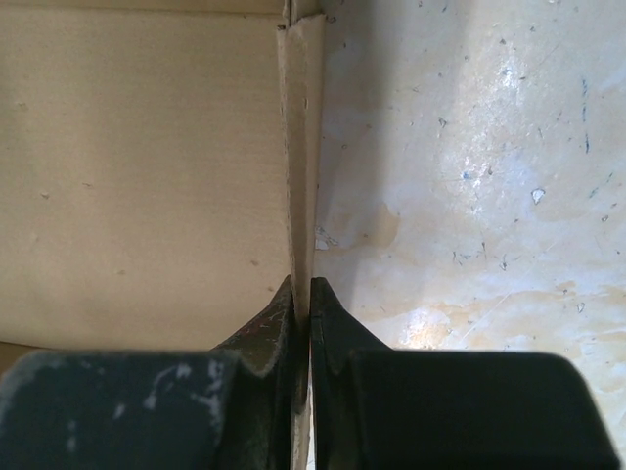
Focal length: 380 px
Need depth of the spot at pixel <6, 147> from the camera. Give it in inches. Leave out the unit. 6.3
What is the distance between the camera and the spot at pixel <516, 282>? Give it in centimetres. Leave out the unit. 15.5
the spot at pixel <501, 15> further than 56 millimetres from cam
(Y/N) Y.
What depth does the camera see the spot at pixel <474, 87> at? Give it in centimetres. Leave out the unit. 12.2
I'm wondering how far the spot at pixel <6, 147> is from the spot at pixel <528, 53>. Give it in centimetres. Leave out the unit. 20.1
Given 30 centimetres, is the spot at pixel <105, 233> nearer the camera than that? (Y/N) Y.
